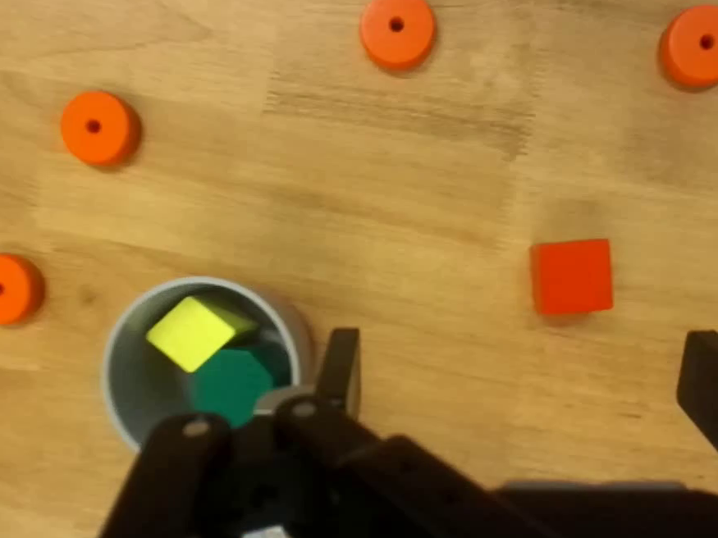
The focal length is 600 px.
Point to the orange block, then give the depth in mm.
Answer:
(573, 277), 269 mm

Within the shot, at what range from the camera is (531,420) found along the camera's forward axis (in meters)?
0.302

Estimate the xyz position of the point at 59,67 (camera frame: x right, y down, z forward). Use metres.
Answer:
(-0.153, -0.104, 0.326)

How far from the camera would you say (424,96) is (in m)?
0.302

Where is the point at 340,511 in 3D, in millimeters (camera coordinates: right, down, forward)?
(-3, 39, 97)

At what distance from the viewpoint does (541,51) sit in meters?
0.294

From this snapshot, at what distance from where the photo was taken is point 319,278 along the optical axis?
313mm

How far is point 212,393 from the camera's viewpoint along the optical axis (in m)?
0.278

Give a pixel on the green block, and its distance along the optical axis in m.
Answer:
[232,385], 0.276 m

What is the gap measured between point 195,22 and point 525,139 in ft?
0.581

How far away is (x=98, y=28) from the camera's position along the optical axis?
322mm

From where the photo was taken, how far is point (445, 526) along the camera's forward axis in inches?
3.06

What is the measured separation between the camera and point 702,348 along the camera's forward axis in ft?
0.466

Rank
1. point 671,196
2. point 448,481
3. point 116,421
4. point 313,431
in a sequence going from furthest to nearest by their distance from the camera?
point 671,196 > point 116,421 > point 313,431 > point 448,481

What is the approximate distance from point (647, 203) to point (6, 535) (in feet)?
1.252

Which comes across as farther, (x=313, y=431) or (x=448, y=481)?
(x=313, y=431)

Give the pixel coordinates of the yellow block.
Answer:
(190, 335)

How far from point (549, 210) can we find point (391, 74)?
0.344 feet

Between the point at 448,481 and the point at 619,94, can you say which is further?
the point at 619,94

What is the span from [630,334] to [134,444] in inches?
9.35
